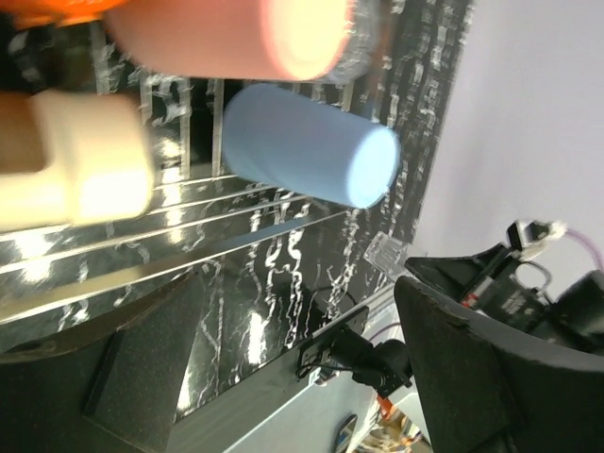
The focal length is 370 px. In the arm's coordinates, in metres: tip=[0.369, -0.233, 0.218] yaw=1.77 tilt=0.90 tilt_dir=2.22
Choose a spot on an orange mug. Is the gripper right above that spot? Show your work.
Orange mug: pixel (68, 16)
Spot straight below the gripper: (91, 161)
Offset right in the image ≈ -0.027 m
Offset up in the image ≈ 0.092 m
Image right, in the arm's axes = (cos(yaw), sin(yaw)) = (cos(1.77), sin(1.77)) = (-0.198, 0.980)
Image up, in the arm's axes = (-sin(yaw), cos(yaw)) = (-0.980, -0.198)
Move = offset right * image right + offset up * image up = -0.027 * (-0.198, 0.980) + 0.092 * (-0.980, -0.198) = (-0.085, -0.045) m
Target = tip + move = (0.369, -0.233) + (-0.085, -0.045) = (0.284, -0.278) m
Distance to move = sqrt((-0.085)^2 + (-0.045)^2) = 0.096 m
Lined up (within 0.02 m)? 0.096 >= 0.02, so no
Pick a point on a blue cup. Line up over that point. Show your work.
Blue cup: pixel (293, 142)
Spot straight below the gripper: (91, 161)
Offset right in the image ≈ 0.103 m
Offset up in the image ≈ 0.014 m
Image right, in the arm's axes = (cos(yaw), sin(yaw)) = (cos(1.77), sin(1.77)) = (-0.198, 0.980)
Image up, in the arm's axes = (-sin(yaw), cos(yaw)) = (-0.980, -0.198)
Move = offset right * image right + offset up * image up = 0.103 * (-0.198, 0.980) + 0.014 * (-0.980, -0.198) = (-0.034, 0.098) m
Target = tip + move = (0.369, -0.233) + (-0.034, 0.098) = (0.335, -0.135) m
Distance to move = sqrt((-0.034)^2 + 0.098^2) = 0.104 m
Lined up before moving (within 0.02 m)? 0.104 >= 0.02, so no
